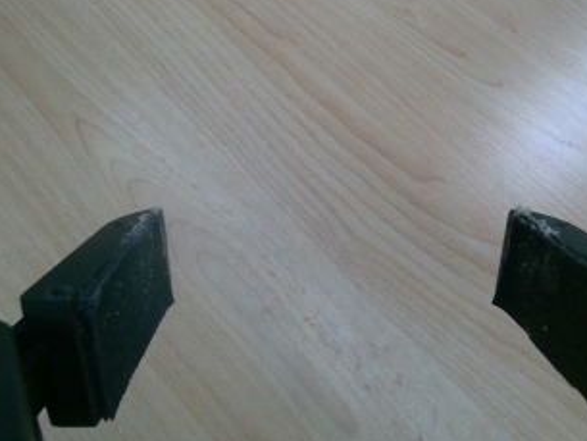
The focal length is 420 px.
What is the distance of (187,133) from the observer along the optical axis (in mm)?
230

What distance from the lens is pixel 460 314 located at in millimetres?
203

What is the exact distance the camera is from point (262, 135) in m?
0.23

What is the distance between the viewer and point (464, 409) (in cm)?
18.5

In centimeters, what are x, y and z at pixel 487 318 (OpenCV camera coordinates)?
(9.6, 4.9, 20.3)

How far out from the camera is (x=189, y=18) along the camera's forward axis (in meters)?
0.26

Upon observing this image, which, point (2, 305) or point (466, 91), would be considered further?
point (466, 91)

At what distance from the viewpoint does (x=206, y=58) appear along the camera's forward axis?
25.3cm

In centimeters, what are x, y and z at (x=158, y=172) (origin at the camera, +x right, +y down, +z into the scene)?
(-6.9, -2.5, 21.8)

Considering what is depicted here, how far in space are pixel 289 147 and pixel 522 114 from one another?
0.15m

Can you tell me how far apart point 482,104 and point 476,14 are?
8.4 cm

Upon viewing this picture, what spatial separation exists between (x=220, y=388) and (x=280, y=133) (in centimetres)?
13.5

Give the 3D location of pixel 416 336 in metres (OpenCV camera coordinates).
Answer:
(0.059, 0.055, 0.197)

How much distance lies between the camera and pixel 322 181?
226 millimetres

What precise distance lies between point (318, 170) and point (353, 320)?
3.25 inches

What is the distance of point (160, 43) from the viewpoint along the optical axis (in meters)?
0.25

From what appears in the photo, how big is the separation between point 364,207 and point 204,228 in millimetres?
84

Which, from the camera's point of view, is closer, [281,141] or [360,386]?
[360,386]

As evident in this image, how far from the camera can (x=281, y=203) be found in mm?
219

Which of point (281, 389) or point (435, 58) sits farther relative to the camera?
point (435, 58)

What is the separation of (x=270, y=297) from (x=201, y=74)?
0.14m
